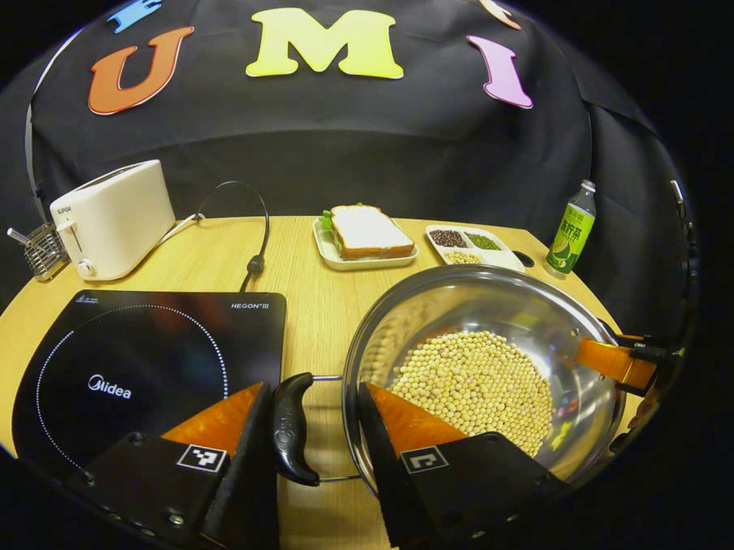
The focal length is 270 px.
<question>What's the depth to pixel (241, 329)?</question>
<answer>It's about 17.7 centimeters away.</answer>
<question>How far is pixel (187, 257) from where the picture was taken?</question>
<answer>Estimated at 32.0 centimeters.</answer>
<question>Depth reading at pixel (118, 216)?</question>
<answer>22.3 centimeters from the camera.</answer>
